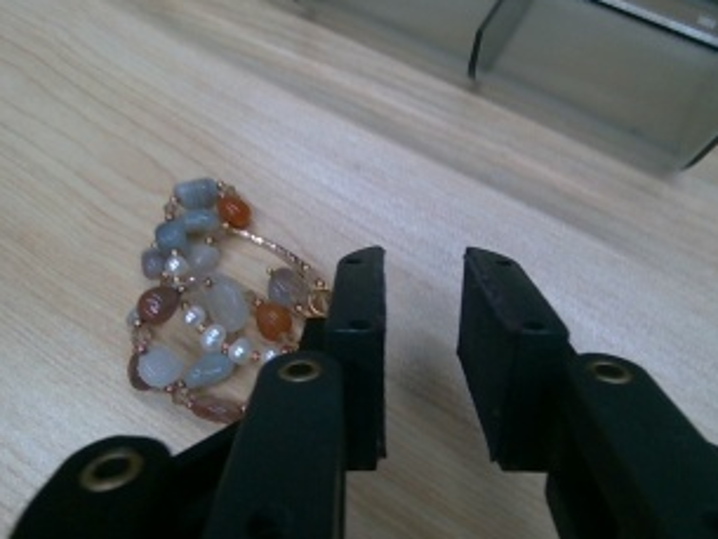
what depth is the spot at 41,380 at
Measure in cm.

12.3 centimeters.

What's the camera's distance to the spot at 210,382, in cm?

11.8 centimeters.

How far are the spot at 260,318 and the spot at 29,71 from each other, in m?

0.111 meters.

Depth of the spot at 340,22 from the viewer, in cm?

16.1 centimeters.

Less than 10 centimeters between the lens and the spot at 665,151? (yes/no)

No.

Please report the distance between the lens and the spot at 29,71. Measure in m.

0.159 meters.

